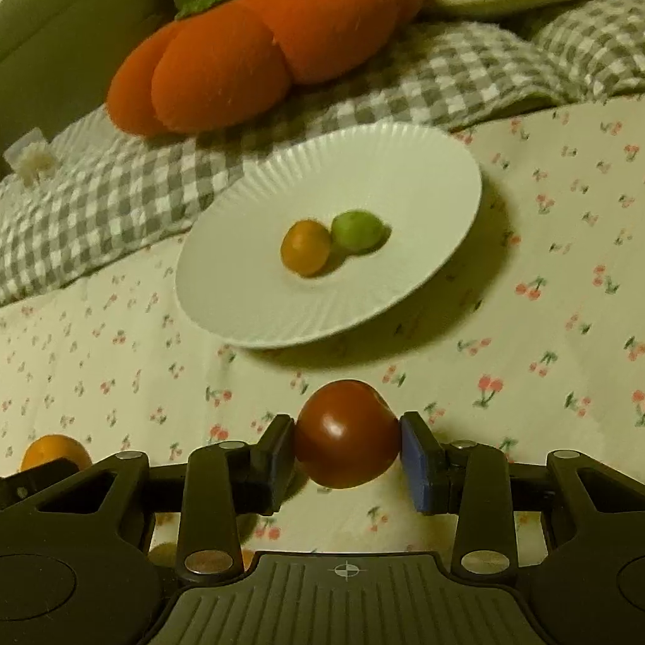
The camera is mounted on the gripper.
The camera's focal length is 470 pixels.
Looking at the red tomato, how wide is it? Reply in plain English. In reality, the red tomato is 3.0cm wide.
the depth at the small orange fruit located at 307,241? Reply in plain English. The camera depth at the small orange fruit located at 307,241 is 30.0cm.
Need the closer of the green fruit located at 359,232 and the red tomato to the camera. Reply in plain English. Weighing the green fruit located at 359,232 against the red tomato for camera distance, the nearer is the red tomato.
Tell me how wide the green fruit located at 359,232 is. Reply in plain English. The estimated width of the green fruit located at 359,232 is 3.2cm.
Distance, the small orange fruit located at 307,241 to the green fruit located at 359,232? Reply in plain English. The straight-line distance between the small orange fruit located at 307,241 and the green fruit located at 359,232 is 3.4cm.
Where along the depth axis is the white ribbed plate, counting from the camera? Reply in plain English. The camera's distance to the white ribbed plate comes out to 31.4cm.
